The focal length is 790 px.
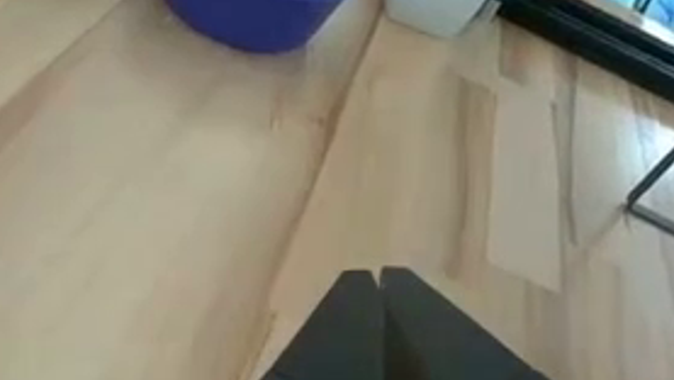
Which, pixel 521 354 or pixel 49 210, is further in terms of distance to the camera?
pixel 521 354

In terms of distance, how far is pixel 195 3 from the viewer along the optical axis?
427 mm

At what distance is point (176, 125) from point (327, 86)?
0.112m

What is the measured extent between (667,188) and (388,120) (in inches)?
8.22

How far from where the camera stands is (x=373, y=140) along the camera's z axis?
1.410ft

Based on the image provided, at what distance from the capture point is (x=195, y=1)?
42.6 cm

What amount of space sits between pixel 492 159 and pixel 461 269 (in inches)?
4.26

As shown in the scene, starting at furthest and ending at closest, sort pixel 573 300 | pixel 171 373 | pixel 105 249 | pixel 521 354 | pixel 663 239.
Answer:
1. pixel 663 239
2. pixel 573 300
3. pixel 521 354
4. pixel 105 249
5. pixel 171 373

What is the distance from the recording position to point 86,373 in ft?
0.842

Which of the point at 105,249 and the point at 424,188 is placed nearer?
the point at 105,249

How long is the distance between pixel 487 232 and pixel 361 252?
8.5cm

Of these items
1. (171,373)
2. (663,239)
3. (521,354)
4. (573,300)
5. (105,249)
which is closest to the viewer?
(171,373)

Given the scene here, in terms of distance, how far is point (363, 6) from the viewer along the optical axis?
1.797 feet

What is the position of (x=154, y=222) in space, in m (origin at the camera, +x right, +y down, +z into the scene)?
(-0.074, 0.013, 0.317)

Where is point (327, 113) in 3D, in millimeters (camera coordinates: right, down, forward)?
(-6, -42, 430)

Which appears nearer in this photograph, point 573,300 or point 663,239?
point 573,300

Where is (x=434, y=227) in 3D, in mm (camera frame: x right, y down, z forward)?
(48, 19, 394)

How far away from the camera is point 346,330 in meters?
0.084

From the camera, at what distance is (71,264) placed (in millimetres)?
286

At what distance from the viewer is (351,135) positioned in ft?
1.394

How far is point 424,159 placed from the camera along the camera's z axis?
43.6 centimetres

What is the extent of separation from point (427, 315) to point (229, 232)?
248mm

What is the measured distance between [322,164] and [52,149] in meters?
0.131
